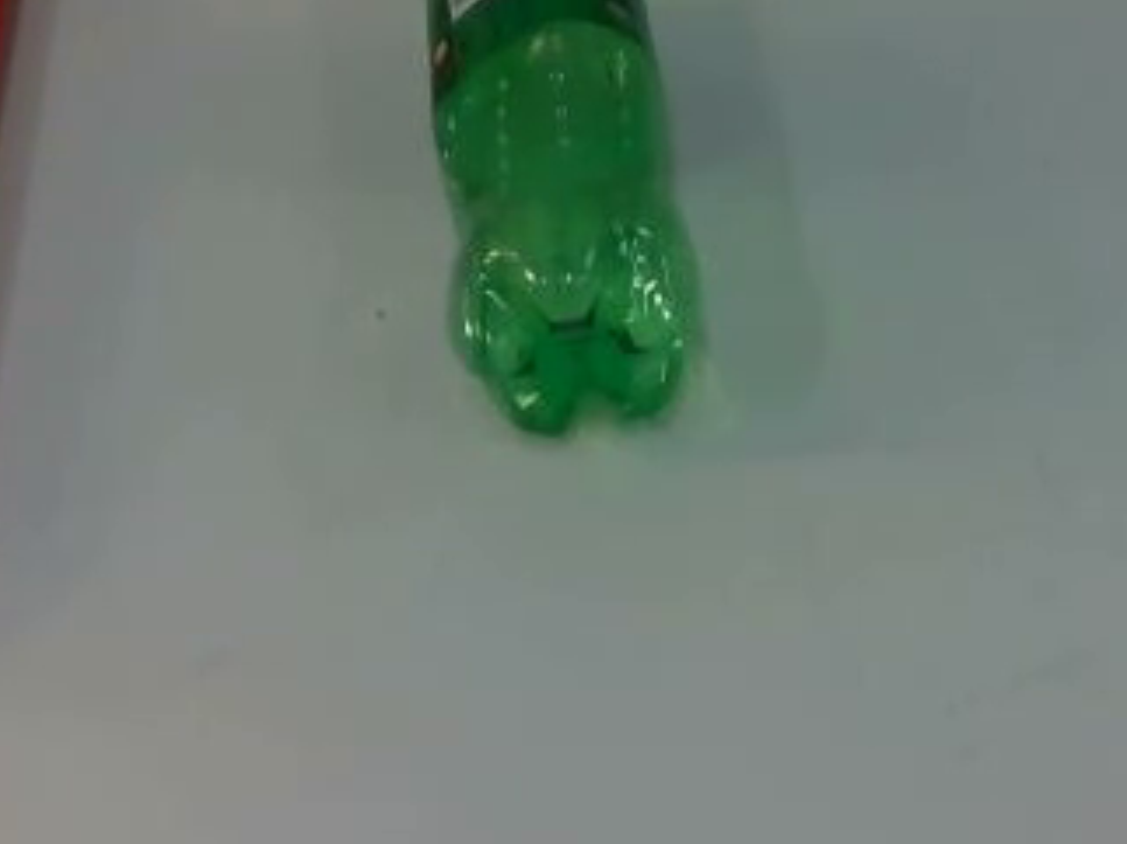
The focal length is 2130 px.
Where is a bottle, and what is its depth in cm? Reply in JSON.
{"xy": [575, 271], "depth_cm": 50.9}
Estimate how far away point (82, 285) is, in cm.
59.4
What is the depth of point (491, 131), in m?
0.543
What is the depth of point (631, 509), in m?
0.520
